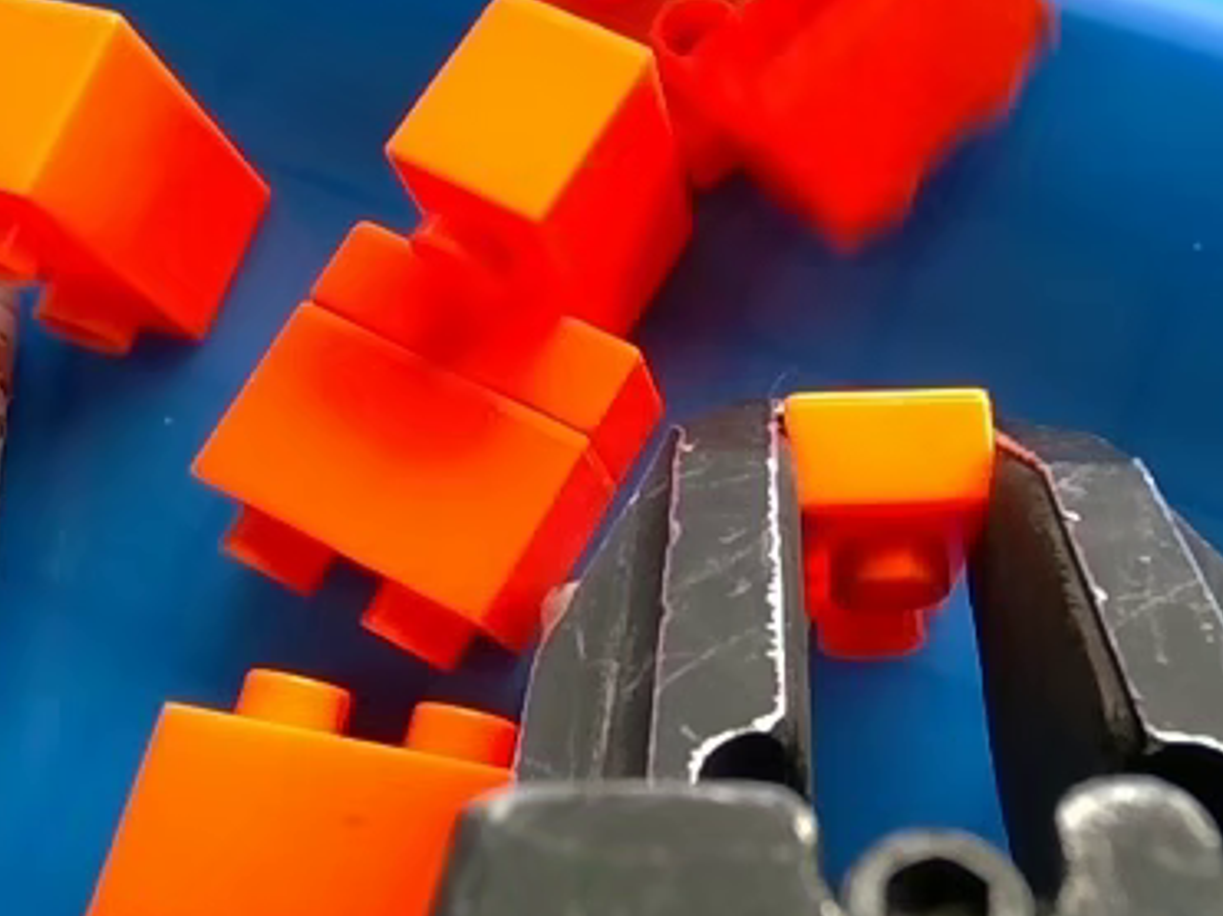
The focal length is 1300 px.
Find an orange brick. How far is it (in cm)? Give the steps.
Location: (77, 176)
Opposite edges: (6, 278), (157, 58)
Apparent size = sqrt((157 - 6)^2 + (278 - 58)^2) = 267 px
Actual size ≈ 2.3 cm
Distance = focal length * actual size / apparent size = 1300 * 2.3 / 267 = 11.2 cm
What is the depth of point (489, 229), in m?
0.106
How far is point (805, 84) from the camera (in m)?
0.120
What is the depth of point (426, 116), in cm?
10.6
